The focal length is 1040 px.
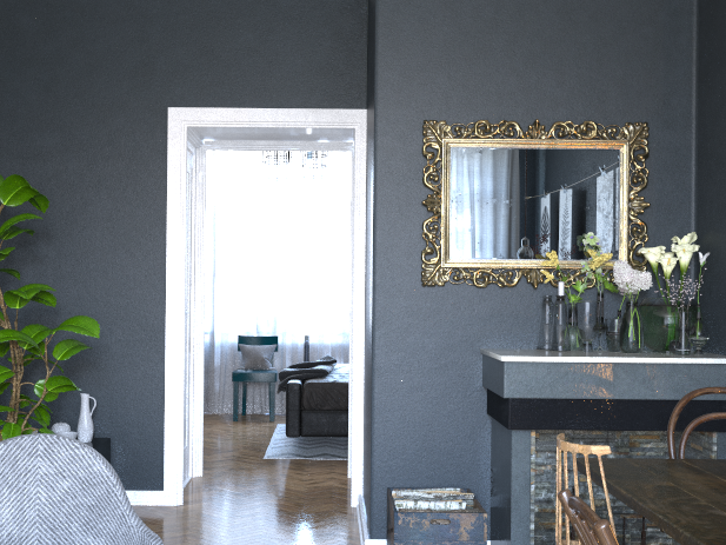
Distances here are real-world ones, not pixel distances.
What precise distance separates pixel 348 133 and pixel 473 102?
1.79m

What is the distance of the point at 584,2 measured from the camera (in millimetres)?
4923

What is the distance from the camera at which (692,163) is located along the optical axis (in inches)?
194

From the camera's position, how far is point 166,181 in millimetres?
5981

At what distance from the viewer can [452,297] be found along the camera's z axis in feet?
16.0

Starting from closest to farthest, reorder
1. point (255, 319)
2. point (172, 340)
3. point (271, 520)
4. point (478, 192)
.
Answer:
point (478, 192)
point (271, 520)
point (172, 340)
point (255, 319)

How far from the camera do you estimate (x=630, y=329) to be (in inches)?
180

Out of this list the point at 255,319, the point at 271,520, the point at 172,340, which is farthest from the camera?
the point at 255,319

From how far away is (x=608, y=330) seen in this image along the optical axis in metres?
4.69

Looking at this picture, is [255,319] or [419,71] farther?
[255,319]

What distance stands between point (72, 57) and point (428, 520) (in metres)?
3.44

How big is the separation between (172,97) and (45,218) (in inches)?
39.8

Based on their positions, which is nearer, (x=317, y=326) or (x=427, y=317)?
(x=427, y=317)

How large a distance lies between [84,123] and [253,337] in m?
4.74

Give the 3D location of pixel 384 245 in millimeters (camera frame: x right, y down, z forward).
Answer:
(98, -126, 4868)

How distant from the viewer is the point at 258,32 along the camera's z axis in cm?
601

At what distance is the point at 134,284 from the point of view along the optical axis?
19.6 feet

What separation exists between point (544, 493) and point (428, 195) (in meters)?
1.47

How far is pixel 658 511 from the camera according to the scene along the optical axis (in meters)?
2.41

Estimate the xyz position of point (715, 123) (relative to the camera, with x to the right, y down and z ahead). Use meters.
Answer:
(1.56, -0.66, 4.68)

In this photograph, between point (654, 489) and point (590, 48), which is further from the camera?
point (590, 48)

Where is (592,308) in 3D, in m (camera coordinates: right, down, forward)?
(1.02, 0.16, 4.66)

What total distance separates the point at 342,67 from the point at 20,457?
369 cm
